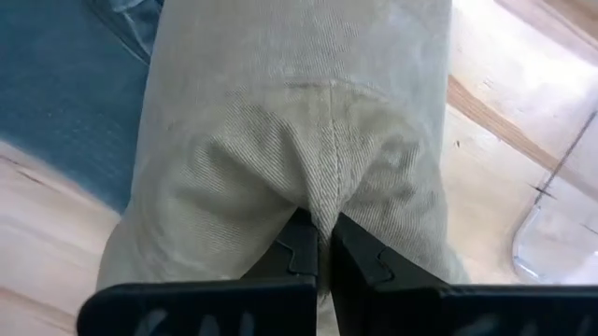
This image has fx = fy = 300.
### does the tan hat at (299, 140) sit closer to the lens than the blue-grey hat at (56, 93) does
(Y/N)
Y

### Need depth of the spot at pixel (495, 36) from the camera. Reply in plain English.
Looks like 162 millimeters.

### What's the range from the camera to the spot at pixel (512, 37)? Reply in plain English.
163 millimeters or so.

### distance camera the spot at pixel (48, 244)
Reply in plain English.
Maybe 157 millimeters.

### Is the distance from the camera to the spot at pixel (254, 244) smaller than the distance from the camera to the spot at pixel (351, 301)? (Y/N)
N

